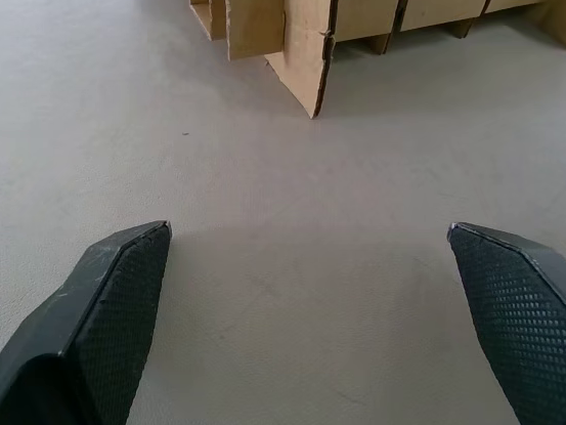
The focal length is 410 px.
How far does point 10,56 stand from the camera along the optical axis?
0.461 ft

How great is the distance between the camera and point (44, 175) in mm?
113

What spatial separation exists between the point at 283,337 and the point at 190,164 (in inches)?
2.27

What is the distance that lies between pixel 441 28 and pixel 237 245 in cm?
14.5

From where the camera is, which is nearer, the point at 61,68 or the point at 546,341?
the point at 546,341

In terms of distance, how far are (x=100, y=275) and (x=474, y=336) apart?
83mm

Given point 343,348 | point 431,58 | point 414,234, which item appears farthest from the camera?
point 431,58

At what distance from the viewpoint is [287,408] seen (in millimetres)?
83

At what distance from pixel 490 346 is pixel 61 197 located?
111mm

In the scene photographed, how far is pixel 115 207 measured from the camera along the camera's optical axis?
0.109 meters

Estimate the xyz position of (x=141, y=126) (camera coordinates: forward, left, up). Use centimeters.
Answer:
(12.8, 4.5, 2.8)

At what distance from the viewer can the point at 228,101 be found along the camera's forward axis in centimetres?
13.8

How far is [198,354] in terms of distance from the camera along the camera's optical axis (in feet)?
0.286

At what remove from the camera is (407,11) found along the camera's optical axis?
14.9 centimetres

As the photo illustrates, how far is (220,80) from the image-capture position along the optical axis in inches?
5.72

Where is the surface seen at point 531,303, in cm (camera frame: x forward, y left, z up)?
(7.0, -4.3, -1.6)

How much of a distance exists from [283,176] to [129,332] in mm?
64

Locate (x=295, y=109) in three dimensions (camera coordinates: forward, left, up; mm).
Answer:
(140, -4, 36)

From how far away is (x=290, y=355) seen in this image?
0.090 metres

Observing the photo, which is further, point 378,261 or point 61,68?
point 61,68

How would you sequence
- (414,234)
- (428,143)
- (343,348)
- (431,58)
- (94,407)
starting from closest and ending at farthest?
(94,407), (343,348), (414,234), (428,143), (431,58)

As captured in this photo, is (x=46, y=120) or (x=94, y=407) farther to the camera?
(x=46, y=120)

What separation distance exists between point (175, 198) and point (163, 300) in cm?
3.1
